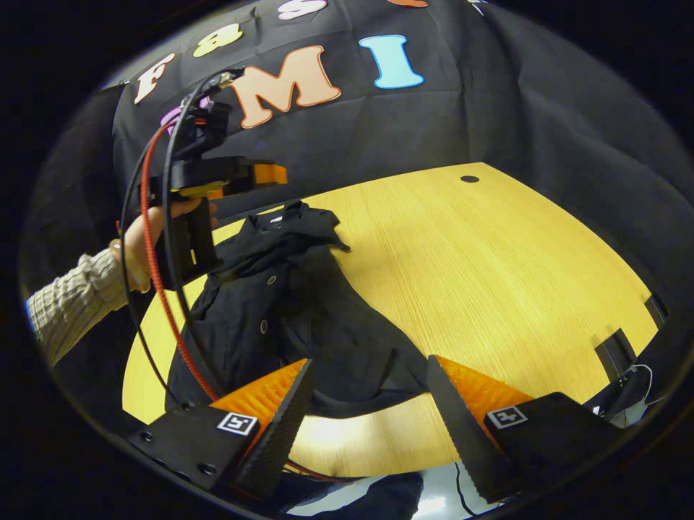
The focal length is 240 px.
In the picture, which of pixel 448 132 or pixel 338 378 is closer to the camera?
pixel 338 378

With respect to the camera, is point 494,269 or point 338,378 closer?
point 338,378

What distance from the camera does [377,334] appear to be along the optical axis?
0.291 meters

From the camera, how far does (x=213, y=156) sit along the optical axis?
75.3 cm

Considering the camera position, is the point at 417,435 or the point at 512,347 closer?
the point at 417,435

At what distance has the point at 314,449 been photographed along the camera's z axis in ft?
0.596

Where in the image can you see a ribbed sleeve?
(69, 307)

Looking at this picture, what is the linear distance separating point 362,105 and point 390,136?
163 millimetres

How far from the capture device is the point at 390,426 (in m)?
0.191

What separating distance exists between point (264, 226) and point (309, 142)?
1.244 feet

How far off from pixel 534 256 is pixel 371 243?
0.305m

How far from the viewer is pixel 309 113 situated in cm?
66.1

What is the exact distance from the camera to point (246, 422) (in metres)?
0.066

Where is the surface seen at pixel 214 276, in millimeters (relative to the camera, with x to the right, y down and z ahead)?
(-303, 34, 481)

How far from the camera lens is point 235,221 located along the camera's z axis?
0.940 m

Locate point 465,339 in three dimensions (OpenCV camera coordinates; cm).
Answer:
(14.4, 10.6, 24.8)

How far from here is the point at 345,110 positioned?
651 millimetres

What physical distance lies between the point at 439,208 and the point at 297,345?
43.4cm
